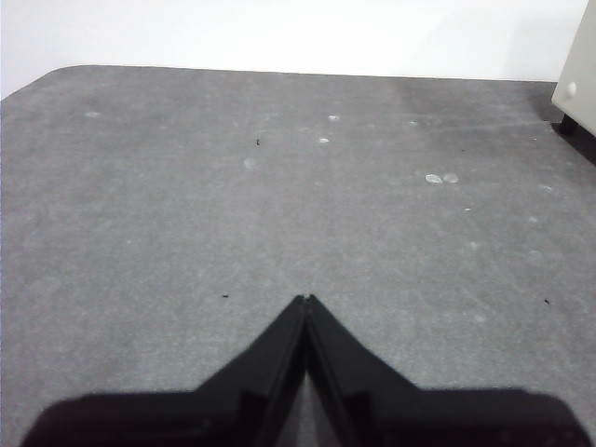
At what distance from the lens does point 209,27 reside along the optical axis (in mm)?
666

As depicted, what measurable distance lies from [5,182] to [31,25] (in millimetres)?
407

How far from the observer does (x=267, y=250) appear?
0.326 meters

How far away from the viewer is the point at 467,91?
654 mm

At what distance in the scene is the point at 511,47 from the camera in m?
0.695

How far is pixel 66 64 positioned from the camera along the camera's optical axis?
691mm

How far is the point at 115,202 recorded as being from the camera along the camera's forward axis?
1.214 ft

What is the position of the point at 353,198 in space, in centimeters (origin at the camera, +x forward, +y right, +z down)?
(39.1, 4.5, -2.4)

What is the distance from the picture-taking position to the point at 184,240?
331 millimetres

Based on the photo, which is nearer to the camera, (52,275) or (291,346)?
(291,346)

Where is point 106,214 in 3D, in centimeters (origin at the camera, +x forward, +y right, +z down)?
(35.4, -16.5, -0.8)

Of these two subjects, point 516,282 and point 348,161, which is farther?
point 348,161

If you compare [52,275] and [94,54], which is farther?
[94,54]

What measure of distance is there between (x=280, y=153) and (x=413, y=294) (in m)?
0.234

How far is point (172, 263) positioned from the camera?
12.19 inches

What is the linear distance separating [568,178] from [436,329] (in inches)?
10.93

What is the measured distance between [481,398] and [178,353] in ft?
0.724

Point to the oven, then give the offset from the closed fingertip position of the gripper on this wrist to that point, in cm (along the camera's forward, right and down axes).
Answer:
(578, 74), offset (36.7, 31.6, -20.4)
